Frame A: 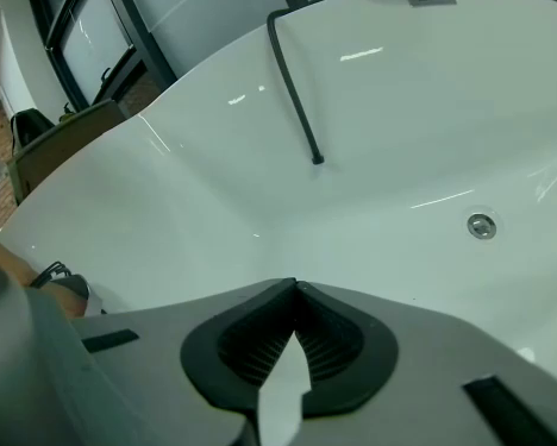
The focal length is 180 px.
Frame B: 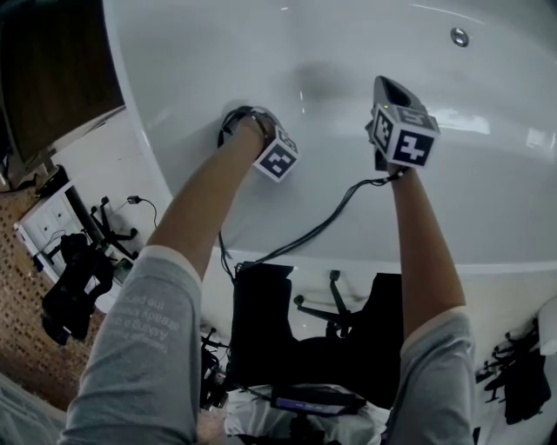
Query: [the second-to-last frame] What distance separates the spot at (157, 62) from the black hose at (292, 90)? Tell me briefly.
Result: 92.2 cm or so.
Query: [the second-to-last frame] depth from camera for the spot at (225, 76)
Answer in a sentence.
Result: That's 27.2 cm.
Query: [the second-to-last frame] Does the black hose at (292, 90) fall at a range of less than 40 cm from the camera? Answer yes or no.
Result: Yes
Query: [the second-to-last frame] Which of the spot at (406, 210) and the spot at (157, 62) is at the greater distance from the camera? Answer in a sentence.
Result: That would be the spot at (157, 62).
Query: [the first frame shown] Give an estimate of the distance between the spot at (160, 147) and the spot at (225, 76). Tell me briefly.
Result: Roughly 22.5 cm in a straight line.
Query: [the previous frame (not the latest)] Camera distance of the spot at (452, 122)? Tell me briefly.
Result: Depth: 21.2 cm.
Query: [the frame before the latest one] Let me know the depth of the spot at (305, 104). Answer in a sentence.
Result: The spot at (305, 104) sits about 27.5 cm away.
